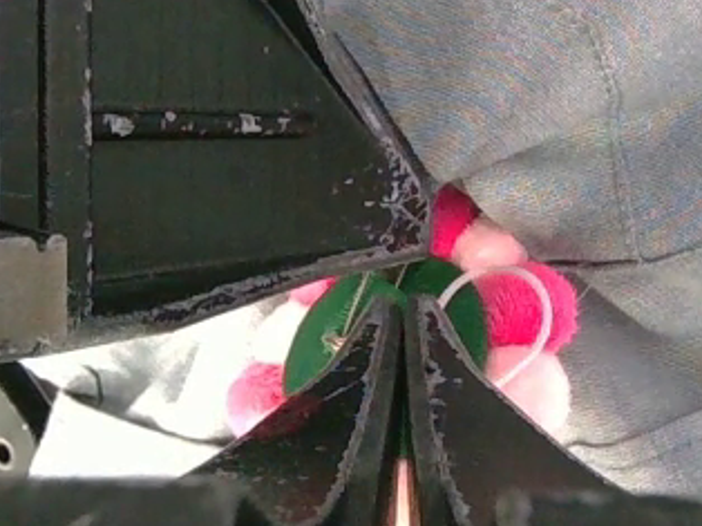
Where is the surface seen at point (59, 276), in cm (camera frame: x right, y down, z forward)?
(-3.0, 0.1, 9.2)

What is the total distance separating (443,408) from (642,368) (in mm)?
87

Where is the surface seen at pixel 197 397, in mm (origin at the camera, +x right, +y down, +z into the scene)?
(-35, 31, 209)

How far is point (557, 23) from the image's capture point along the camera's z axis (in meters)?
0.152

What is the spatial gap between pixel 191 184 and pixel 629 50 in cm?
8.2

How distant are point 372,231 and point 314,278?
0.058ft

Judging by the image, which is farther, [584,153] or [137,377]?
[137,377]

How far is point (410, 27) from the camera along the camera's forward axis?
16.0 cm

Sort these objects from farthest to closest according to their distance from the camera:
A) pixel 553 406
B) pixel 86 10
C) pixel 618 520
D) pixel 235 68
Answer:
pixel 553 406 → pixel 235 68 → pixel 86 10 → pixel 618 520

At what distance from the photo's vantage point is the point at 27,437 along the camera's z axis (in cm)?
25.7

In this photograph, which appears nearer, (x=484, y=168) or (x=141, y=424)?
(x=484, y=168)

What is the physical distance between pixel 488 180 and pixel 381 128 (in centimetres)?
2.5

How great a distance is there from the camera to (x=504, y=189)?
0.163 m

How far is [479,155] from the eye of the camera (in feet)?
0.529

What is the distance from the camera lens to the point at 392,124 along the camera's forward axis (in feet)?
0.532

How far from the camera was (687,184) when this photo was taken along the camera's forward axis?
153 millimetres

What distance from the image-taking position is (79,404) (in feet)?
0.767

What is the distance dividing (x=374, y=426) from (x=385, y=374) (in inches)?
0.62

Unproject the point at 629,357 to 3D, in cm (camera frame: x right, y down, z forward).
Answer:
(5.4, 1.8, 16.9)

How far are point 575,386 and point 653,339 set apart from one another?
0.018 m

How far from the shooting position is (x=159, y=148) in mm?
113

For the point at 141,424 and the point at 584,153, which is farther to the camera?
the point at 141,424

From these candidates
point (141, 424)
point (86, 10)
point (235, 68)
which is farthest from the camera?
point (141, 424)
